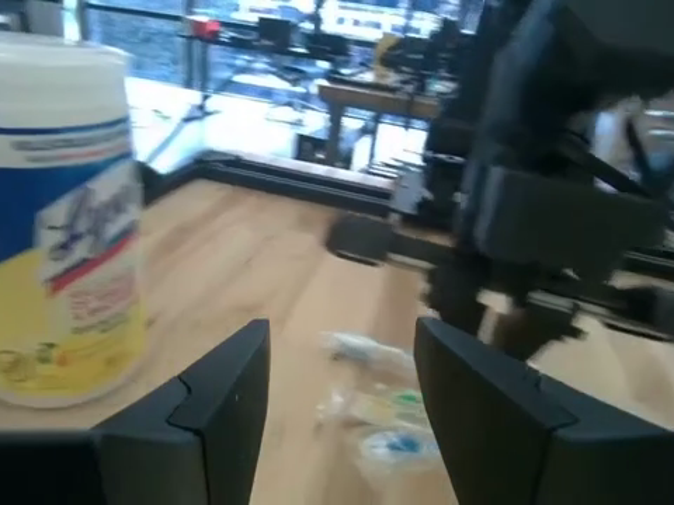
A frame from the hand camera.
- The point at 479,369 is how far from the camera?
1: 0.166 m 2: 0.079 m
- 2
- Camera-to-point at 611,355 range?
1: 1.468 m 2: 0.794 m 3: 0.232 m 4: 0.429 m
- 4
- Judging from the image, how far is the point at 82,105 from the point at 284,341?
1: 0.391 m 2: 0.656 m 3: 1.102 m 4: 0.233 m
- 4
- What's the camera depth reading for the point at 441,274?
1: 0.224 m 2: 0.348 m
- 1
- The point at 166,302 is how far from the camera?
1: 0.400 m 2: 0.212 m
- 1
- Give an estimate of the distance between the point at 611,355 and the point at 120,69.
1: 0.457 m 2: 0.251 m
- 1
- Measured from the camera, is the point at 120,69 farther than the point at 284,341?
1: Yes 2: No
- 2
